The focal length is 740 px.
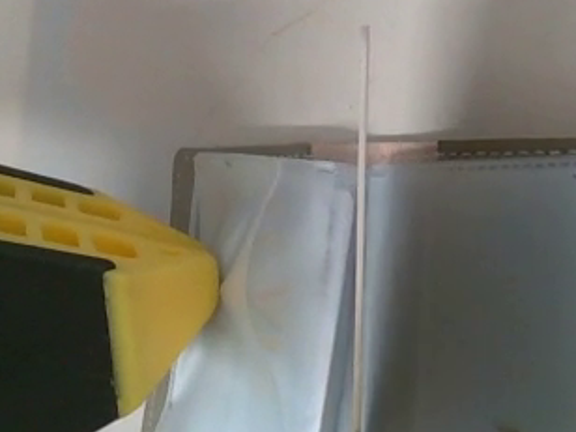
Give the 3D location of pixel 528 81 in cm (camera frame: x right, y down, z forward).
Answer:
(4.2, -2.4, 12.7)

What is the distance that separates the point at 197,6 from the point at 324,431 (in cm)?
12.8

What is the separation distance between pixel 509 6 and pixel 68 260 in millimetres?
95

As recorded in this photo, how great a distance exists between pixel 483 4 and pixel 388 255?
0.165 feet

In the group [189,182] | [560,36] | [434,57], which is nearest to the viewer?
[560,36]

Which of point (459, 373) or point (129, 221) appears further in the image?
point (129, 221)

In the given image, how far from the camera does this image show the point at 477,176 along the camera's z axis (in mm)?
128

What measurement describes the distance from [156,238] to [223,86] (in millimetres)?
51

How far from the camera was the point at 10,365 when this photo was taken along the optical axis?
5.68 inches

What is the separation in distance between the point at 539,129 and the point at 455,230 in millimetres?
23

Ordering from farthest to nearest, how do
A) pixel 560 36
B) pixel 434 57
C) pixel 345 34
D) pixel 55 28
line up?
pixel 55 28, pixel 345 34, pixel 434 57, pixel 560 36

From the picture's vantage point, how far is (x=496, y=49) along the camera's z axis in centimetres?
13.3

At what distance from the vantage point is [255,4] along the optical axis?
19.4 cm

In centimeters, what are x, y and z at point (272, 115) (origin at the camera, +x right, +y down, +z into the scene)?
(-0.4, -2.5, 18.6)

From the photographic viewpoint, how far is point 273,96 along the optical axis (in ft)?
0.61

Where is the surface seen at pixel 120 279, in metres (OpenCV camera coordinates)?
(-0.033, 0.013, 0.149)

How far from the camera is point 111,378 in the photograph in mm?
154

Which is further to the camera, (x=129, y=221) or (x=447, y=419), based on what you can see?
(x=129, y=221)

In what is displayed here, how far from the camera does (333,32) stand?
16.9 cm

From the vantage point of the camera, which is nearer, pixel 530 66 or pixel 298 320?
pixel 530 66

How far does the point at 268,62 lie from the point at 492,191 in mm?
83

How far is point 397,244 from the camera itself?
141mm

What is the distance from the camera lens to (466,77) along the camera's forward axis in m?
0.14
